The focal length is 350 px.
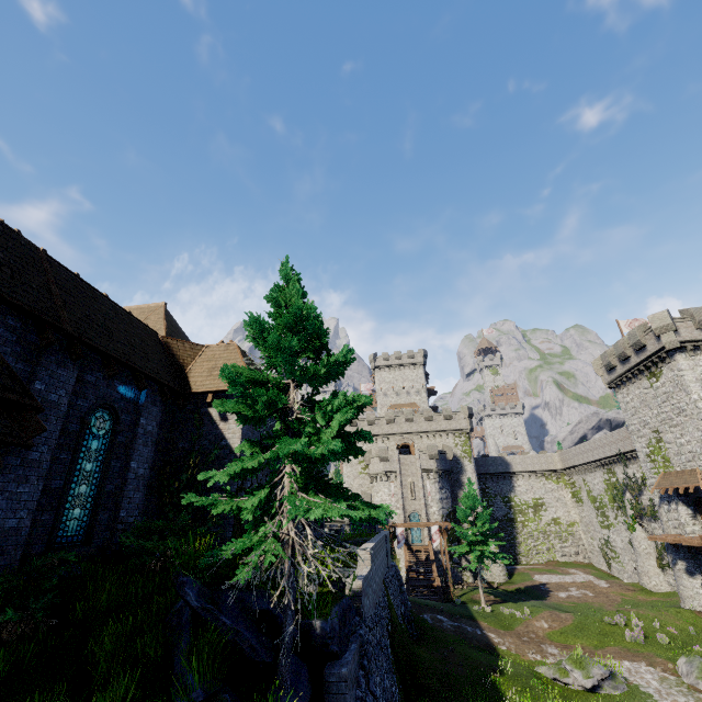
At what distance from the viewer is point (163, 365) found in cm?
1435

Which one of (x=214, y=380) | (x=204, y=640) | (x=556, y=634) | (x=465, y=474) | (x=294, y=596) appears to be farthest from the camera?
(x=465, y=474)

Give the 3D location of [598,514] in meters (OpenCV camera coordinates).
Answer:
(34.00, 22.54, 48.25)

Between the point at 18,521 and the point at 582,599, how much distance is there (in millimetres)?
47124

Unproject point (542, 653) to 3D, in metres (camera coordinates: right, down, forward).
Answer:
(12.99, 20.50, 23.81)

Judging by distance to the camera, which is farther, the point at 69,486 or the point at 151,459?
the point at 151,459

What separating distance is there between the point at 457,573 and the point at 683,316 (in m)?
37.9

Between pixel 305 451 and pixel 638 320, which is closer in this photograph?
pixel 305 451

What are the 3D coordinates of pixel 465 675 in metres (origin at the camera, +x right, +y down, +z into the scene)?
(5.89, 16.65, 18.03)

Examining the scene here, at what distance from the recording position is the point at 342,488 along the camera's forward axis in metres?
9.15

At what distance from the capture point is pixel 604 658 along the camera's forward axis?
22688 millimetres

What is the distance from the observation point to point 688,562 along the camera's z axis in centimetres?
2950

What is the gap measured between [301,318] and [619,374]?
3871cm

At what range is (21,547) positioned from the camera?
26.8 feet

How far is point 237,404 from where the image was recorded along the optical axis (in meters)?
8.53

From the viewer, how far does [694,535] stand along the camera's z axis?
2862cm

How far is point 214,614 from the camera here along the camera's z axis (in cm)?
645

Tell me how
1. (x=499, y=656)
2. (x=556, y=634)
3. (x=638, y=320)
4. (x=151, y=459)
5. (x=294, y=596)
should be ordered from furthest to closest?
(x=638, y=320), (x=556, y=634), (x=499, y=656), (x=151, y=459), (x=294, y=596)

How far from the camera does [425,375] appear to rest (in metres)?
70.2

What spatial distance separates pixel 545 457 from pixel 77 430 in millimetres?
64309

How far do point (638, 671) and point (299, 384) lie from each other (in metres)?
28.5

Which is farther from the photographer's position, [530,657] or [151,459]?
[530,657]

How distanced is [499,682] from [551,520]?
1769 inches
